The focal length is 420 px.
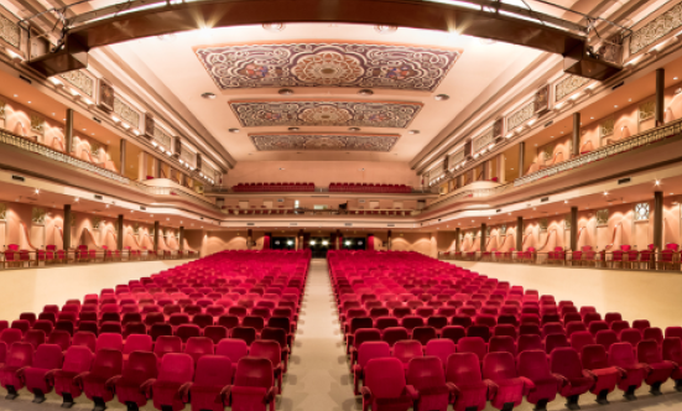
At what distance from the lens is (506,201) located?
19.6 m

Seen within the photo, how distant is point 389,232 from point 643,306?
24655 mm

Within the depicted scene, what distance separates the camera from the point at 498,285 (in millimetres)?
13497

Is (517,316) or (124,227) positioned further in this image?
(124,227)

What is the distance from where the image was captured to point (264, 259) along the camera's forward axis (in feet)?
75.7

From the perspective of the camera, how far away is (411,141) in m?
29.2

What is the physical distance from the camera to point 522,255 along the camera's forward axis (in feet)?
58.0

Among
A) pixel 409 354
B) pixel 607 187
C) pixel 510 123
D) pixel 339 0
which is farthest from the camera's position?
pixel 510 123

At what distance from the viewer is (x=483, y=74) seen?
17448 mm

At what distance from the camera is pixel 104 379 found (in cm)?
484

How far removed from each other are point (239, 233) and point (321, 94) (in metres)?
19.4

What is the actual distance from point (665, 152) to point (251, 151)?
88.3 feet

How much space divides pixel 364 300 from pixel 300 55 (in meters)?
10.2

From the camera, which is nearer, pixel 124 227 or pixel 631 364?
pixel 631 364

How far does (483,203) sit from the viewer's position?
21487 mm

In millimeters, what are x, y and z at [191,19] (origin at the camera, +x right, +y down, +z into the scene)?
(-2927, -3637, 8001)

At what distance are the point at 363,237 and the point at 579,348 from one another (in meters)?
30.4

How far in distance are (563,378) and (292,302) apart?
209 inches

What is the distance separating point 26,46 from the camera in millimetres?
11816

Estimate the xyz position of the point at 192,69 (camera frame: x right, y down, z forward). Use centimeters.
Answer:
(-604, -551, 1670)

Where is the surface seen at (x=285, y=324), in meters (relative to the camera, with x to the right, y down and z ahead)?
(-0.91, 1.93, 6.86)

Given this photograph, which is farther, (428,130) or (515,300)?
(428,130)

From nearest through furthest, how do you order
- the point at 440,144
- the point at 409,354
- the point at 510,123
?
the point at 409,354
the point at 510,123
the point at 440,144
